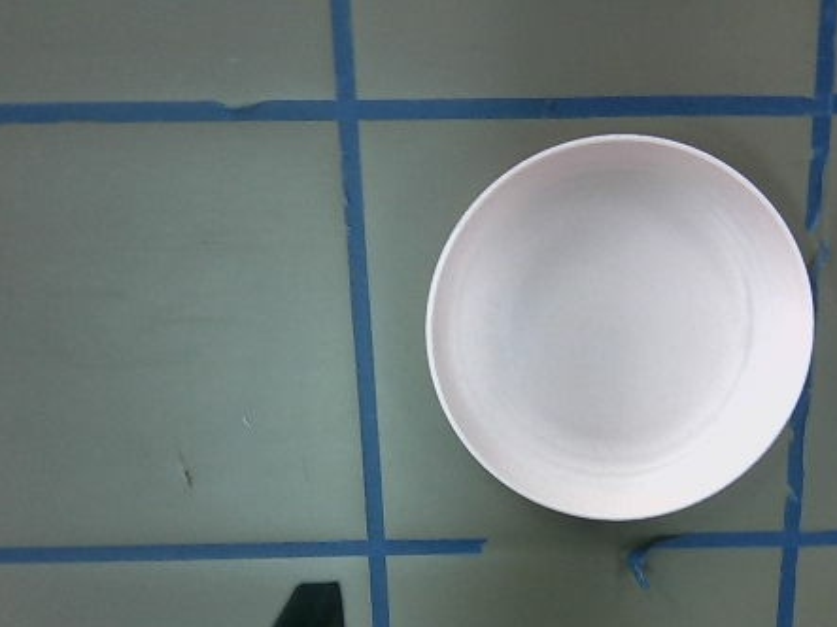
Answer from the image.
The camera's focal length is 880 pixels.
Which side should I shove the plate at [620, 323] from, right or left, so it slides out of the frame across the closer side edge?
left
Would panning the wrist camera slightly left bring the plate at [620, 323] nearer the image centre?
no
